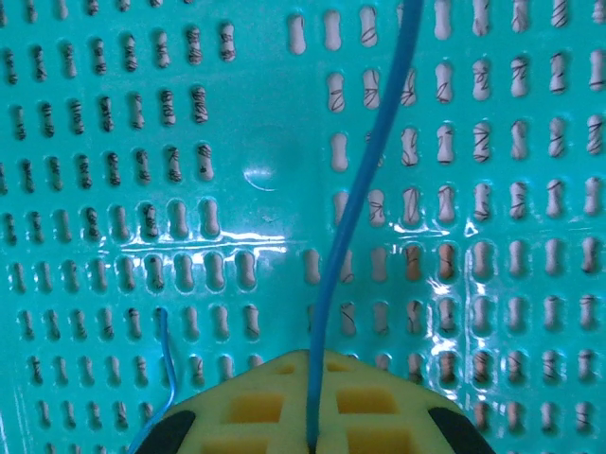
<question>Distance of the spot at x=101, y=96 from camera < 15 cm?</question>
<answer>yes</answer>
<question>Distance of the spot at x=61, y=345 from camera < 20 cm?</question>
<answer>yes</answer>
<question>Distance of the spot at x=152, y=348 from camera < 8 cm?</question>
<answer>no</answer>
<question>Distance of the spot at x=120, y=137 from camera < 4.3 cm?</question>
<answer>no</answer>
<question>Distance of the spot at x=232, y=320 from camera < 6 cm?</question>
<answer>no</answer>
